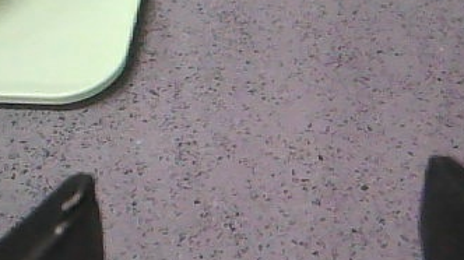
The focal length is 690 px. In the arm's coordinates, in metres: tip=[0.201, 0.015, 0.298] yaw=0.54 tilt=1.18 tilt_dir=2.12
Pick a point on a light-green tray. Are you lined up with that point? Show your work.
Light-green tray: at (37, 30)
Where the gripper would land, going straight down: below the image
Offset right in the image ≈ -0.140 m
Offset up in the image ≈ 0.239 m
Image right, in the arm's axes = (cos(yaw), sin(yaw)) = (cos(0.54), sin(0.54)) = (0.858, 0.514)
Image up, in the arm's axes = (-sin(yaw), cos(yaw)) = (-0.514, 0.858)
Move = offset right × image right + offset up × image up = -0.140 × (0.858, 0.514) + 0.239 × (-0.514, 0.858) = (-0.243, 0.133) m
Target = tip + move = (0.201, 0.015) + (-0.243, 0.133) = (-0.042, 0.148) m
Distance to move = √((-0.243)² + 0.133²) = 0.277 m
Lined up (within 0.02 m)? 0.277 ≥ 0.02, so no
